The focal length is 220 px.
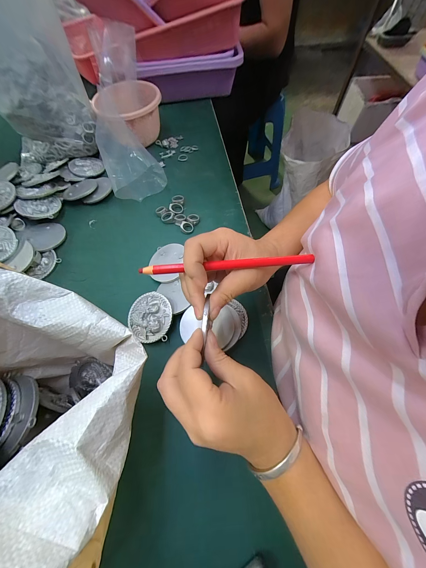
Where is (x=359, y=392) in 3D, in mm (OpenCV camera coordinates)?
(101, 75, 151)

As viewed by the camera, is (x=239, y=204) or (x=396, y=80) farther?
(x=396, y=80)

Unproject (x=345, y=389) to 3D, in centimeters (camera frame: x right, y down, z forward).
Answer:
(9.9, 7.9, 16.3)

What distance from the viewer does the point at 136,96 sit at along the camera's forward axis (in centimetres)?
53.1

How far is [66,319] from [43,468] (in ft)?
0.321

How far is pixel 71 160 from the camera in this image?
1.640 ft

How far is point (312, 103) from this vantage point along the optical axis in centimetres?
173.3

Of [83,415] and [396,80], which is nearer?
[83,415]

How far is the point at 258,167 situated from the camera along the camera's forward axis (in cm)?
130.8

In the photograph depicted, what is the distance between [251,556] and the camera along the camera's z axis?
0.717 feet

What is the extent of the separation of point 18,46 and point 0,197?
11.09 inches

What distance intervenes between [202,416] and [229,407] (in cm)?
2.0

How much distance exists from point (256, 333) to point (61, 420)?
23.9cm

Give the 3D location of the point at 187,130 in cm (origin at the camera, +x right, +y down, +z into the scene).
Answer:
(-6.6, -38.9, 55.2)

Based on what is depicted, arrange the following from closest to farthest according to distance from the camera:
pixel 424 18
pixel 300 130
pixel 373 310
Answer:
1. pixel 373 310
2. pixel 300 130
3. pixel 424 18

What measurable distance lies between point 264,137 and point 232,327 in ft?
4.871

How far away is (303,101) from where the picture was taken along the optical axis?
1750mm

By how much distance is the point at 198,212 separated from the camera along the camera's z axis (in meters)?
0.438

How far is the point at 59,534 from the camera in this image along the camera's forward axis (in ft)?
0.402

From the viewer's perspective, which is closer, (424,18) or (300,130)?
(300,130)

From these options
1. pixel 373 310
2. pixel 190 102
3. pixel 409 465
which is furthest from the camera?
pixel 190 102

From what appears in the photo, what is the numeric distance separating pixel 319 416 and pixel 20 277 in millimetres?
265

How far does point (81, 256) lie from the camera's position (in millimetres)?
410
